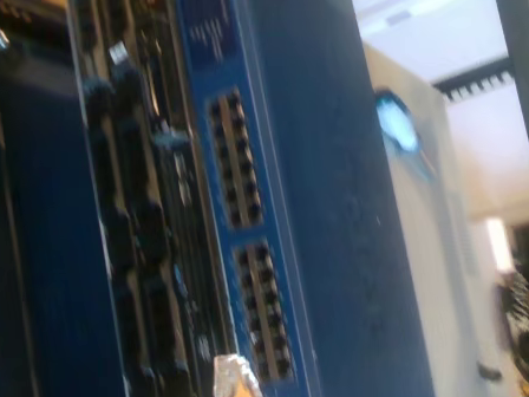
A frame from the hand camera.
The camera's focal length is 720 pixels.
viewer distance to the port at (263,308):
44 centimetres
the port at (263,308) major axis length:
8 centimetres
